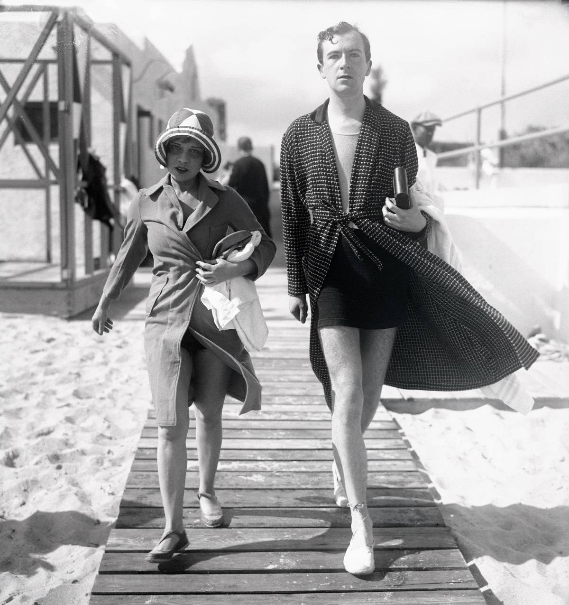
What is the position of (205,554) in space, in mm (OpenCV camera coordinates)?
(-277, 880, 2445)

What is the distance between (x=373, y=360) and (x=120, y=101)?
26.3 feet

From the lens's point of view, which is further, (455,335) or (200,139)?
(455,335)

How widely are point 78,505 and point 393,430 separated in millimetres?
1737

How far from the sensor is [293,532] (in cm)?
264

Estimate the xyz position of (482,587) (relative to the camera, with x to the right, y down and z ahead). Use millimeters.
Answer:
(708, 1015, 2500)

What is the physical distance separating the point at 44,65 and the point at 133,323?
3347 millimetres

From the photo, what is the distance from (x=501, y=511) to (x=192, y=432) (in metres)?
1.67

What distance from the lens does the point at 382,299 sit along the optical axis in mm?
2480

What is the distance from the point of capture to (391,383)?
289 cm

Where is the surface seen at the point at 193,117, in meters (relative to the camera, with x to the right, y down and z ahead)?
(-0.30, -0.61, 2.31)

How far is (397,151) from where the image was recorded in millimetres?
2469

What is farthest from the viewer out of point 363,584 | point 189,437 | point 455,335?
point 189,437

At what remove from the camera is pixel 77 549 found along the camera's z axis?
2695mm

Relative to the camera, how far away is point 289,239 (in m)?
2.62

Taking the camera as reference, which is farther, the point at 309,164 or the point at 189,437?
the point at 189,437

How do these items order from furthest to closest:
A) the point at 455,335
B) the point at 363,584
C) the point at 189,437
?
the point at 189,437
the point at 455,335
the point at 363,584

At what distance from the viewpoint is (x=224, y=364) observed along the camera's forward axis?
8.11ft

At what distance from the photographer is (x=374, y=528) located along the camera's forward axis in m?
2.71

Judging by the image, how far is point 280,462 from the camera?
3.36 metres

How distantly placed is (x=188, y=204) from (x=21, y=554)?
146 centimetres

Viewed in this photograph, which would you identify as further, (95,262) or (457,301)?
(95,262)

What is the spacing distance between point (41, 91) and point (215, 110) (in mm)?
19588
